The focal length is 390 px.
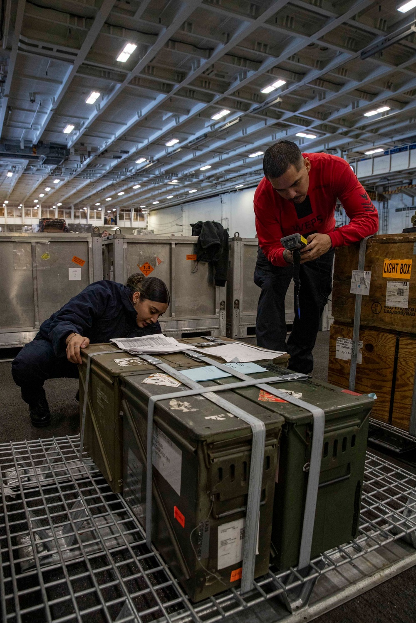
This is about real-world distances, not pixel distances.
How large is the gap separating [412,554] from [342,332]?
4.31 ft

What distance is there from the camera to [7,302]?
14.3 feet

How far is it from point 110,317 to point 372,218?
1.59 metres

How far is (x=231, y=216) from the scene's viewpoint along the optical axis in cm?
1844

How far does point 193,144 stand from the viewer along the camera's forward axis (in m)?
11.9

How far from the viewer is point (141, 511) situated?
3.94ft

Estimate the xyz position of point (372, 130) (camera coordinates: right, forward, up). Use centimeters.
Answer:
(436, 1017, 480)

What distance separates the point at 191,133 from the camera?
1136 cm

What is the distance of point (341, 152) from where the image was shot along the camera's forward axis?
39.1 feet

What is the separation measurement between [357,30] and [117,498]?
23.6 feet

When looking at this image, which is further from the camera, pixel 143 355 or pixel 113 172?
pixel 113 172

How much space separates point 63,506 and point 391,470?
1493mm

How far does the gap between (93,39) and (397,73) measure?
5559 mm

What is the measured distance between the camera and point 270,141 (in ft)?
37.9

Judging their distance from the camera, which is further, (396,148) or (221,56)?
(396,148)

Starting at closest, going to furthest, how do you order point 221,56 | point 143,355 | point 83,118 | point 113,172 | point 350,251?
1. point 143,355
2. point 350,251
3. point 221,56
4. point 83,118
5. point 113,172

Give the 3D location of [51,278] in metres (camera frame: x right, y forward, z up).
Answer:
(-1.84, 4.52, 0.39)

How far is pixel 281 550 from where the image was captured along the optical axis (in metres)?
1.00

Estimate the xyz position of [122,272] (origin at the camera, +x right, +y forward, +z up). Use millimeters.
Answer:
(-988, 4473, 452)

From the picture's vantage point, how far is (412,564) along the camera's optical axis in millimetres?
1217

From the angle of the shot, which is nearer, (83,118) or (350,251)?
(350,251)

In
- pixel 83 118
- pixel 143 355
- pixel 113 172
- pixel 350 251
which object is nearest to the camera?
pixel 143 355

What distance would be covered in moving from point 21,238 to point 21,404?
217cm
